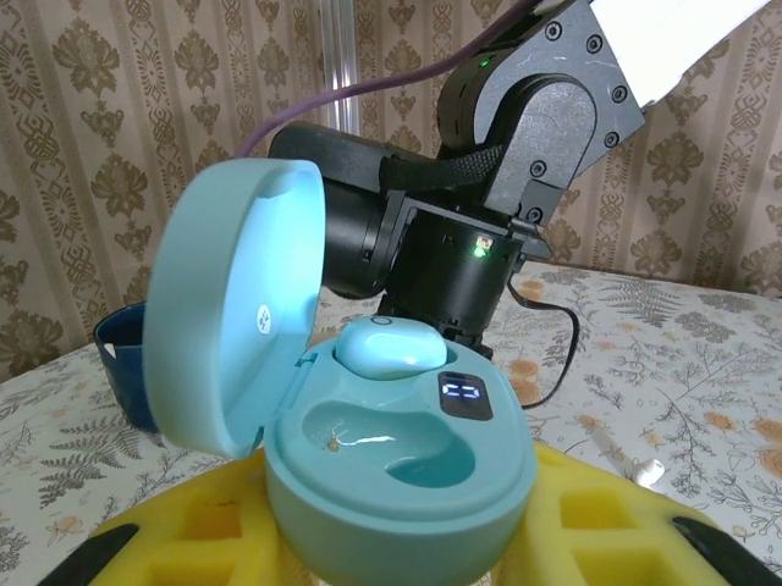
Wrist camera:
If a divider were set up midway between the earbud at (381, 348) and the lid, which compartment would the earbud at (381, 348) end up in, from the camera's view: right or left?
right
To crop this photo so the earbud at (381, 348) stays in but the lid is cut off, which side should I trim from, right or left?
left
